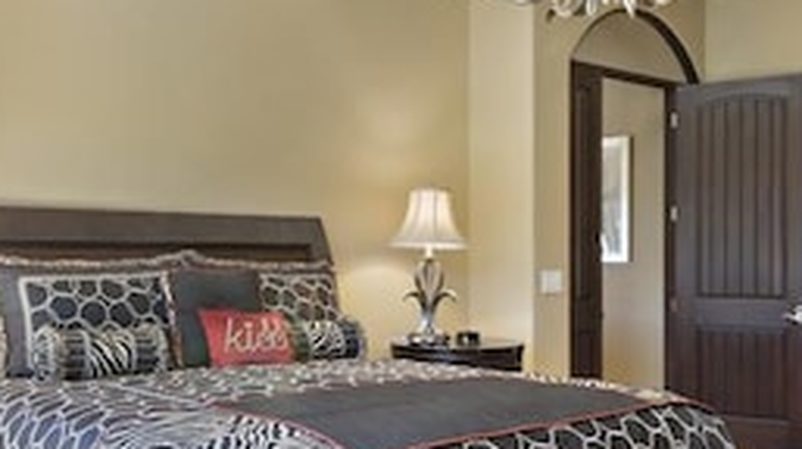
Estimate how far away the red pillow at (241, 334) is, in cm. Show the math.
Edges: (204, 338), (291, 334)
Actual size: about 35.4 cm
Size in pixels = sqrt((291 - 204)^2 + (338 - 334)^2) = 87 px
Focal length: about 930 px
Distance from the camera = focal length * actual size / size in pixels = 930 * 35.4 / 87 = 378.4 cm
